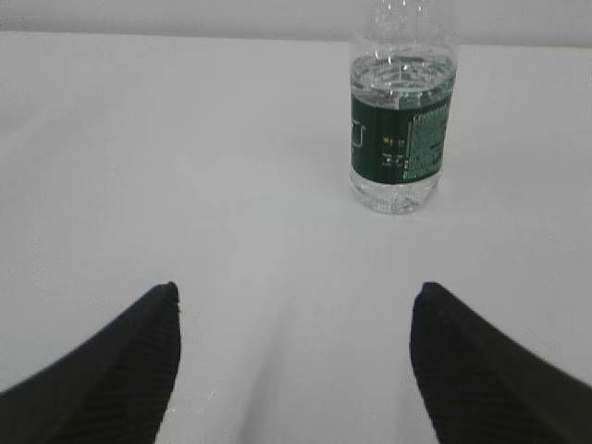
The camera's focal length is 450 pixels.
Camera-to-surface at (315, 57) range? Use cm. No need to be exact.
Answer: 50
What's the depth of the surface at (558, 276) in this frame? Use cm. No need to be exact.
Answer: 25
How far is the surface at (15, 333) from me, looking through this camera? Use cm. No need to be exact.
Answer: 25
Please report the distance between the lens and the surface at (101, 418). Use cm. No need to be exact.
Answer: 7
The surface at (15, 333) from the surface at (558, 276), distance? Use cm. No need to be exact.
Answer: 30
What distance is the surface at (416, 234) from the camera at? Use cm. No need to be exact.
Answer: 29
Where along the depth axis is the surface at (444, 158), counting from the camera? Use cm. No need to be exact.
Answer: 35
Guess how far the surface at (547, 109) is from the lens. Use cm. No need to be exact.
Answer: 39
